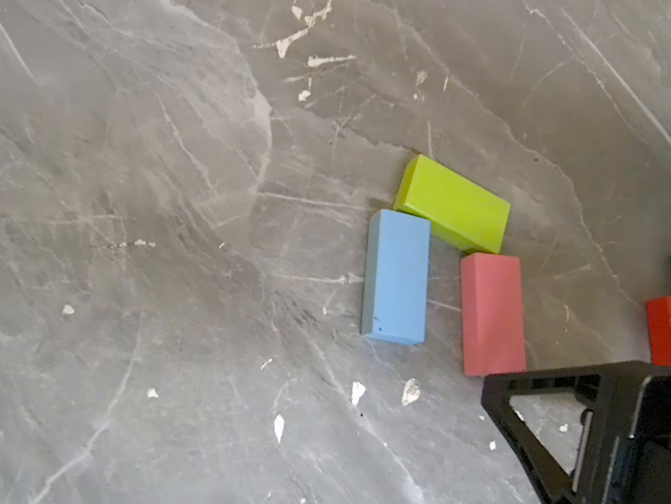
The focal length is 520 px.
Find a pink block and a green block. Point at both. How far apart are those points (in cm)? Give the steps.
Pink block: pixel (491, 272), depth ≈ 27.5 cm
Green block: pixel (440, 195), depth ≈ 27.4 cm
Difference across the image ≈ 4.7 cm
Depth difference = 27.5 − 27.4 = 0.1 cm
Distance = √(difference across the image² + depth difference²) = √(4.7² + 0.1²) = 4.7 cm
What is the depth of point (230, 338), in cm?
24.5
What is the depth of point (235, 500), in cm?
23.4
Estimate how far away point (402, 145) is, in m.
0.291
